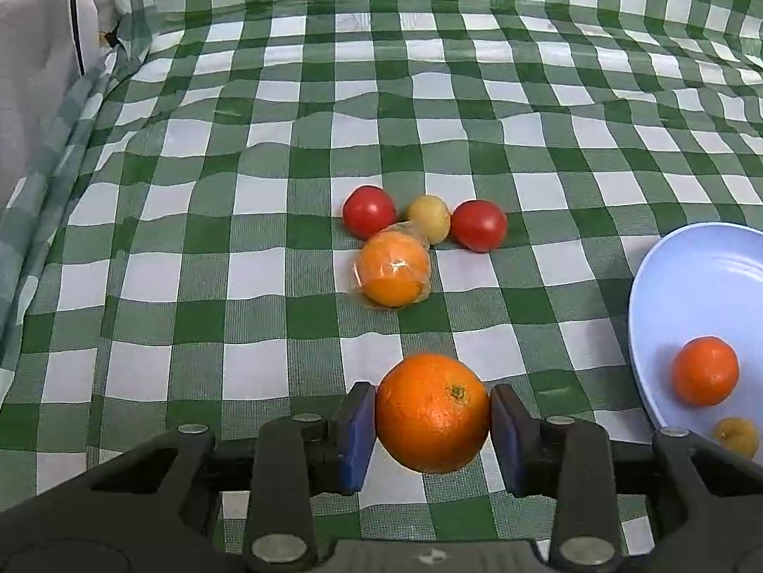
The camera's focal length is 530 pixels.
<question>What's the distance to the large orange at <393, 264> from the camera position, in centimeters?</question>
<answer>26.2 centimeters</answer>
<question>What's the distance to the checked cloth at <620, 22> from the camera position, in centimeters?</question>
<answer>51.8 centimeters</answer>
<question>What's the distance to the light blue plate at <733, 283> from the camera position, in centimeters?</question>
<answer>31.1 centimeters</answer>
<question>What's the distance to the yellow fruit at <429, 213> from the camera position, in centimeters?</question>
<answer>30.6 centimeters</answer>
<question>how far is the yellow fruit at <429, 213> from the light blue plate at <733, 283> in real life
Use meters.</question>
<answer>0.208 meters</answer>
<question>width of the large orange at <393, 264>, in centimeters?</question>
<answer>3.9 centimeters</answer>
